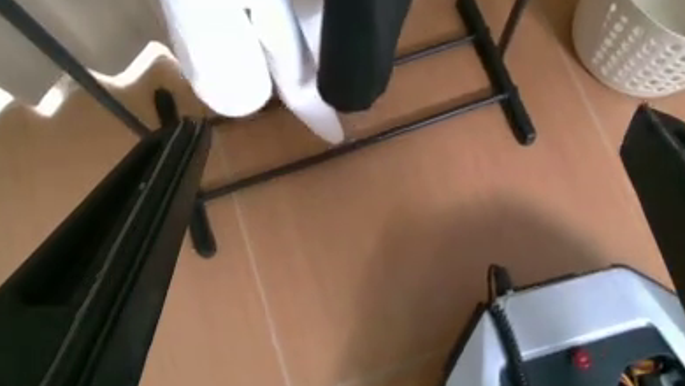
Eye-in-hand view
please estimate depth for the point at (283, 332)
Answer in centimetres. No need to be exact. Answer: That's 124 centimetres.
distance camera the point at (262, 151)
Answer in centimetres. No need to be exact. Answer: Roughly 135 centimetres from the viewpoint.
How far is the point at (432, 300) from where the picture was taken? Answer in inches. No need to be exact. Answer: 48 inches from the camera.
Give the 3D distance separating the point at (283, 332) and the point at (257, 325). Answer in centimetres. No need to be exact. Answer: They're about 6 centimetres apart.
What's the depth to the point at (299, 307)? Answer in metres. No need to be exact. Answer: About 1.25 metres from the camera.
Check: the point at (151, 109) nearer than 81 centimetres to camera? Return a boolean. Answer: false
